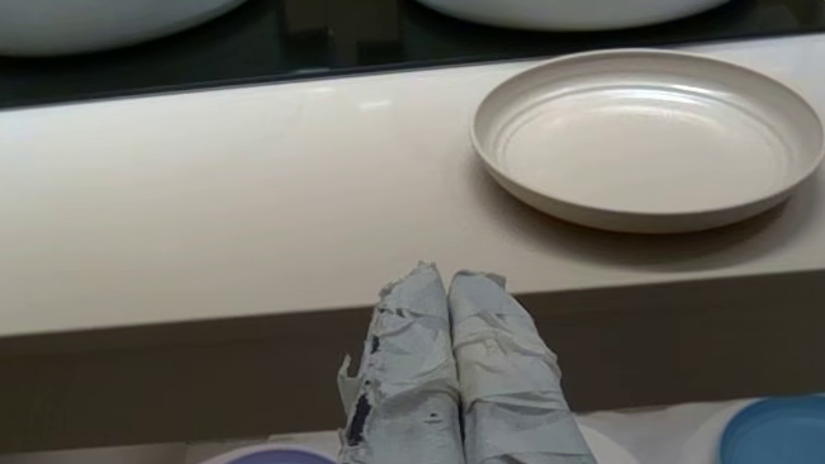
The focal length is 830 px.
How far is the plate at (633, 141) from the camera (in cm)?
46.8
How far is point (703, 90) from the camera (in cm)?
53.9
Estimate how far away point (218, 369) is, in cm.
44.4
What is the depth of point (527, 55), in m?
0.63
